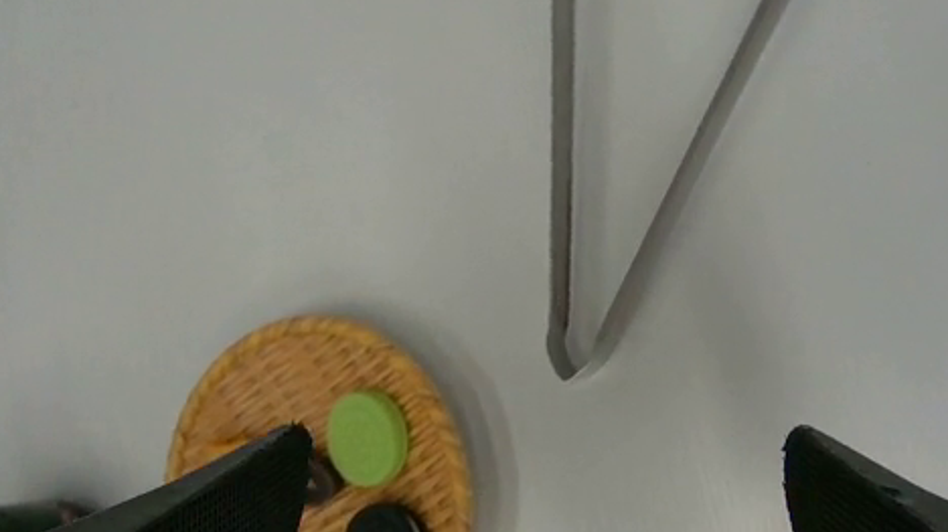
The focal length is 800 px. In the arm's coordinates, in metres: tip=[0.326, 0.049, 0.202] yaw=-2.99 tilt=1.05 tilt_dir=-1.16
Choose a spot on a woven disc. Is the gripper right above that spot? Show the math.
Woven disc: at (290, 369)
Going straight down, the gripper lands at: (734, 433)
Gap right in the image ≈ -0.210 m
Gap up in the image ≈ 0.029 m
Image right, in the arm's axes = (cos(yaw), sin(yaw)) = (cos(-2.99), sin(-2.99)) = (-0.989, -0.151)
Image up, in the arm's axes = (-sin(yaw), cos(yaw)) = (0.151, -0.989)
Move = gap right · image right + gap up · image up = -0.210 · (-0.989, -0.151) + 0.029 · (0.151, -0.989) = (0.212, 0.003) m
Goal = tip + move = (0.326, 0.049) + (0.212, 0.003) = (0.538, 0.052) m
Length of the move = √(0.212² + 0.003²) = 0.212 m
Lined up (within 0.02 m)? 0.212 ≥ 0.02, so no
